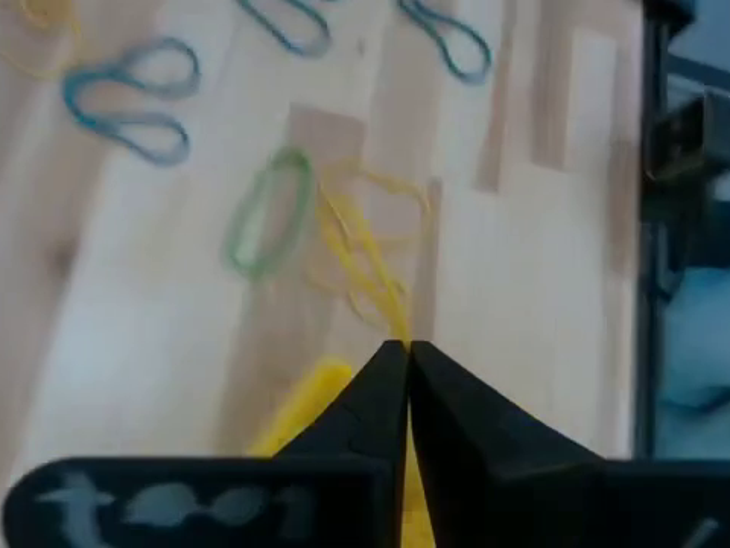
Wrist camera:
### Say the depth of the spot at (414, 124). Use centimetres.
30.6

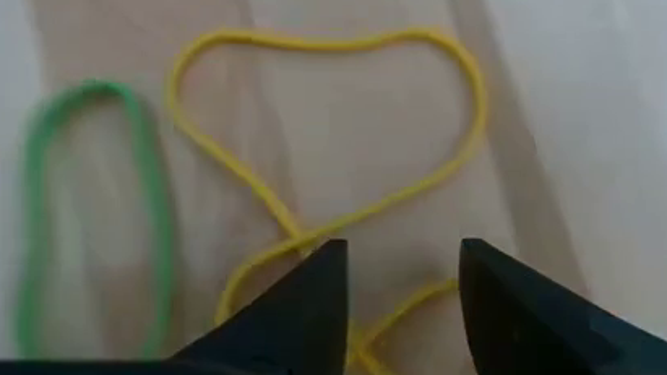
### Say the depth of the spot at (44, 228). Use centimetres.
11.3

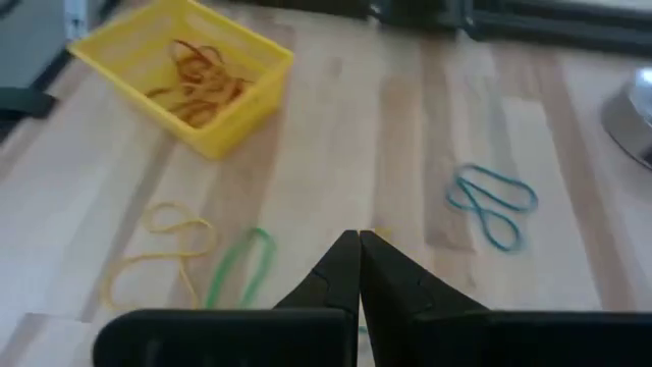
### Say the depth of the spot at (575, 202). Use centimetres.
28.9

